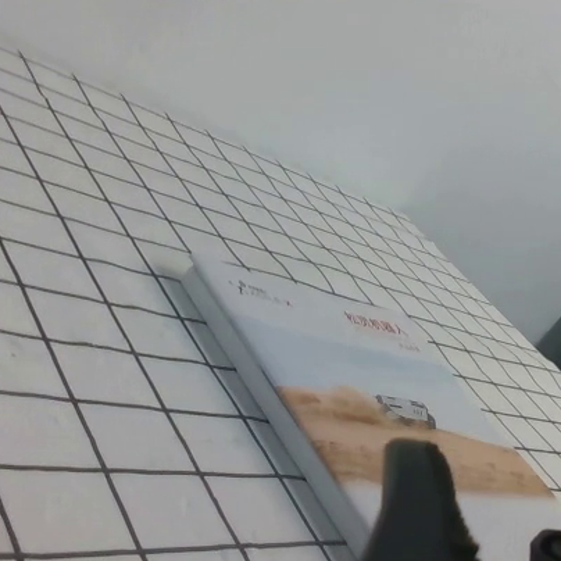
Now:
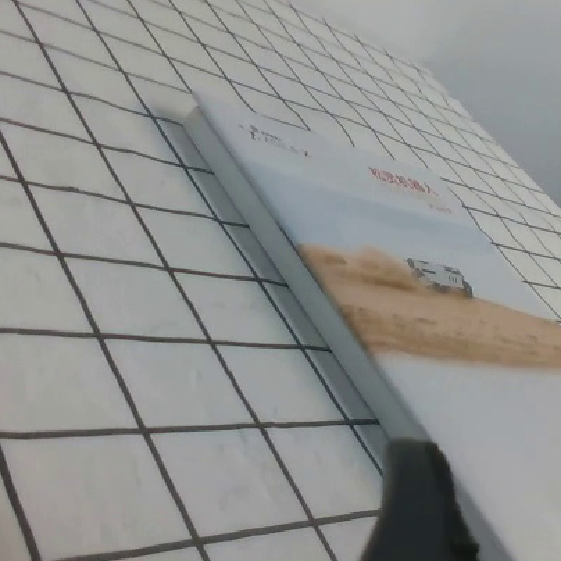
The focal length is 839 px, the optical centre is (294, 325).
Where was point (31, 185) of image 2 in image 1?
[52, 342]
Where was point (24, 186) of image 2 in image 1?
[46, 343]
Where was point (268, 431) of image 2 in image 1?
[247, 551]
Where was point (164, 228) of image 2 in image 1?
[162, 374]
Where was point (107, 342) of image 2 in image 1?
[112, 475]
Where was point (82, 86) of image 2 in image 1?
[96, 252]
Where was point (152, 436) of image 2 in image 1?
[147, 556]
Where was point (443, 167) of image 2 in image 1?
[416, 306]
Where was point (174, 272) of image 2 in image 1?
[170, 413]
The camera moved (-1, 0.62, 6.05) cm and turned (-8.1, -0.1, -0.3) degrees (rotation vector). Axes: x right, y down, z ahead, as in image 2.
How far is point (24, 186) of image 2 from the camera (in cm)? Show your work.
In image 1: (46, 343)
Lens distortion: small
With the camera's turn undone = (46, 343) rotated by (8.1, 0.1, 0.3) degrees = (46, 223)
Disparity in y = 223 - 186 = 37 px
Pixels from centre = 223 - 325 = -102 px
Depth = (focal length * move down - pixels from centre * move ahead) / disparity = (839 * 0.62 - (-102) * 6.05) / 37 = (520.18 - (-617.1)) / 37 = 1137.28 / 37 = 30.7 cm
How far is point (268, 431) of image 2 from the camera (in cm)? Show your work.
In image 1: (247, 551)
Lens distortion: small
With the camera's turn undone = (247, 551) rotated by (8.1, 0.1, 0.3) degrees = (249, 427)
Disparity in x = 249 - 268 = -19 px
Pixels from centre = 249 - 294 = -45 px
Depth = (focal length * move right - pixels from centre * move ahead) / disparity = (839 * (-1) - (-45) * 6.05) / (-19) = (-839 - (-272.25)) / (-19) = -566.75 / (-19) = 29.8 cm
